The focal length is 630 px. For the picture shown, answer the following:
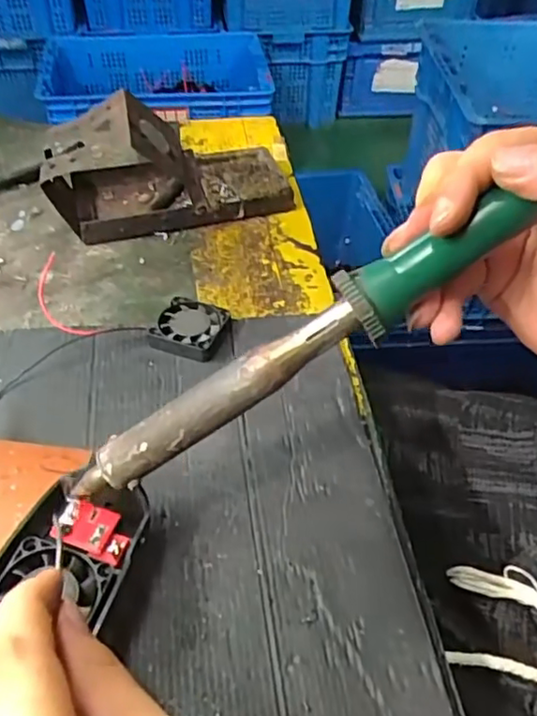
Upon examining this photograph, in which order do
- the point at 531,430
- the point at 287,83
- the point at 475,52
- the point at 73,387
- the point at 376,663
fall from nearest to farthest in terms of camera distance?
1. the point at 376,663
2. the point at 73,387
3. the point at 531,430
4. the point at 475,52
5. the point at 287,83

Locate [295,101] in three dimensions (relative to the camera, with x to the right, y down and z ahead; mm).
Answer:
(85, -802, 1965)

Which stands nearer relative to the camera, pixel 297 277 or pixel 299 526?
pixel 299 526

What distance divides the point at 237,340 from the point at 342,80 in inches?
69.56

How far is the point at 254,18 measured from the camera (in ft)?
5.682

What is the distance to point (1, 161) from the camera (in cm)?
52.5

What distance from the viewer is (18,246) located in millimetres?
452

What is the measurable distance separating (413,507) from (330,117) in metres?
1.870

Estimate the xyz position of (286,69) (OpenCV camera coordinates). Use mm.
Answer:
(53, -849, 1850)

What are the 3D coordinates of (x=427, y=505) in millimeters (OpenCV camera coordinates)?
(100, 92, 395)

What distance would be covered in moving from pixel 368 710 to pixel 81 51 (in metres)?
1.864

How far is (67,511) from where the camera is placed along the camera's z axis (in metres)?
0.270

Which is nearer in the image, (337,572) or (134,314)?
(337,572)

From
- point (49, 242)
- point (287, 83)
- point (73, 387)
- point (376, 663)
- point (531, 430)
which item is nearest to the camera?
point (376, 663)

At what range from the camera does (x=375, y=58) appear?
74.14 inches

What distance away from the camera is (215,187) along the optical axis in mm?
484

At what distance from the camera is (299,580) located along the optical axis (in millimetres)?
285

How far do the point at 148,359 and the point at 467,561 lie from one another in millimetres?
229

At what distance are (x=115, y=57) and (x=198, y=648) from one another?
5.891 ft

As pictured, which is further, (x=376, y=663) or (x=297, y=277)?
(x=297, y=277)

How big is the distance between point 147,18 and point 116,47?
4.53 inches

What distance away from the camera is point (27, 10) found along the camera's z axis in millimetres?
1652

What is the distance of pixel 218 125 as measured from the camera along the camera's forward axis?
563 millimetres
